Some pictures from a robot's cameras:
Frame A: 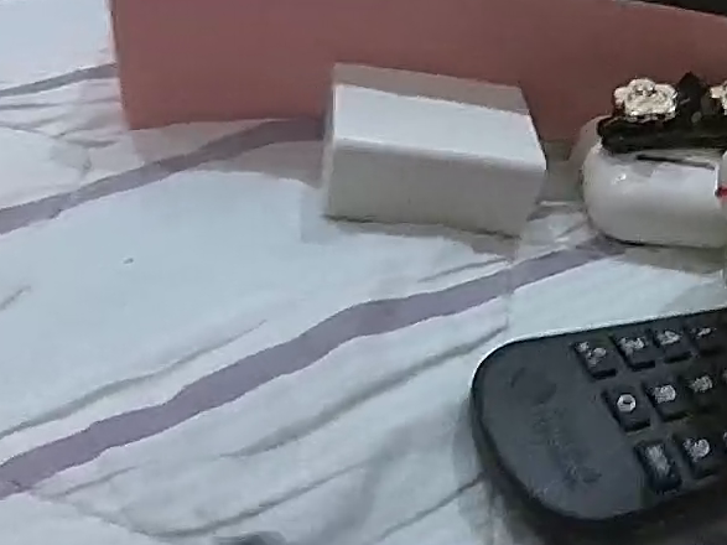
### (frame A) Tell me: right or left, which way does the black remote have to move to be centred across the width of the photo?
left

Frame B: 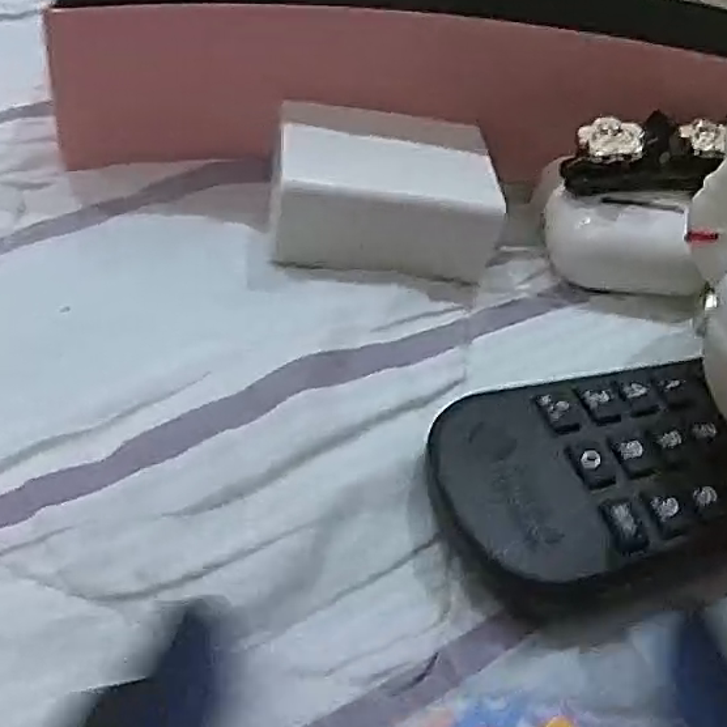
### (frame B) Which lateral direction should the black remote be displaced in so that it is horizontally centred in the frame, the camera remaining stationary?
left

